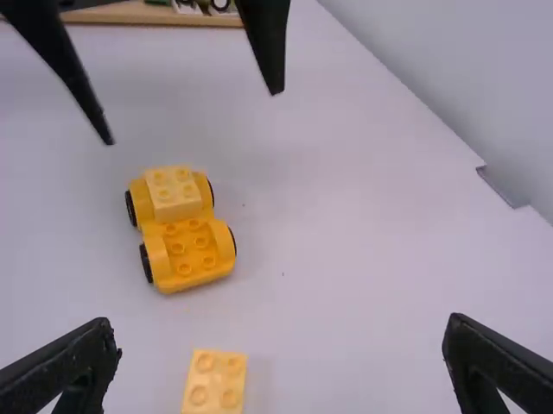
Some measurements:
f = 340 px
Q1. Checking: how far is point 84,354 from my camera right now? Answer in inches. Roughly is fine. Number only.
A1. 3

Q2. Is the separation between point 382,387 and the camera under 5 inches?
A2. no

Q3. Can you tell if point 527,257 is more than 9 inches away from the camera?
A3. yes

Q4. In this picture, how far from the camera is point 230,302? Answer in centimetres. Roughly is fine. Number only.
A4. 23

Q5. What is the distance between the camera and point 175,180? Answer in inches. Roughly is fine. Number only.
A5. 9

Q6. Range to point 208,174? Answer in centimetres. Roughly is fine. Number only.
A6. 30

